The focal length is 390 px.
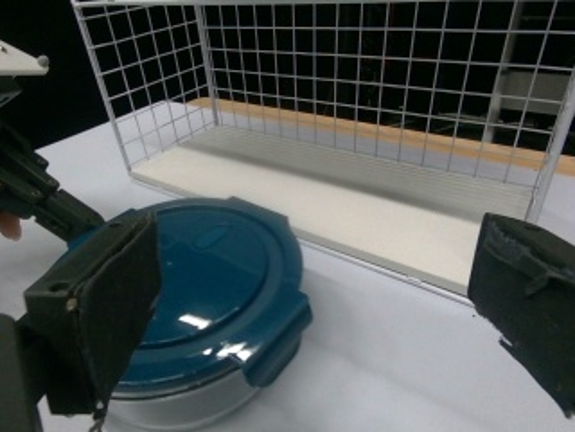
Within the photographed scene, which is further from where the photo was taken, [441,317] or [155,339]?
[441,317]

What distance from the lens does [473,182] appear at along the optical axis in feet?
1.259

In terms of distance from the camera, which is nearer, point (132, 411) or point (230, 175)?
point (132, 411)

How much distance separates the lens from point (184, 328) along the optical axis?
183 mm

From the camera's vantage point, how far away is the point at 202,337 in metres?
0.181

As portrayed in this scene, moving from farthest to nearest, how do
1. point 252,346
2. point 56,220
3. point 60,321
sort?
point 56,220 → point 252,346 → point 60,321

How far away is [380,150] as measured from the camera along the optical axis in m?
0.455

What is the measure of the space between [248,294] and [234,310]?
12mm

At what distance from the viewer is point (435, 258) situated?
0.297 m

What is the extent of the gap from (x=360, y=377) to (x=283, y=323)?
77 mm

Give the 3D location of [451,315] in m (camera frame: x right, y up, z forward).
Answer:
(0.111, -0.067, 0.266)

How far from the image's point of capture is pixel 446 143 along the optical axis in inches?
18.21

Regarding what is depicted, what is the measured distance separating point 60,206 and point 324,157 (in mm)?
278

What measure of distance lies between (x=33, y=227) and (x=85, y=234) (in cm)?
17.3

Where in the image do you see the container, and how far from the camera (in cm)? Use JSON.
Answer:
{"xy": [202, 278], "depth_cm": 21.0}

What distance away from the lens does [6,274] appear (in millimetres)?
325

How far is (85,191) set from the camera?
0.439 m

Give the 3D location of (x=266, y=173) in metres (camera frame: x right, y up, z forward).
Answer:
(-0.023, 0.046, 0.423)
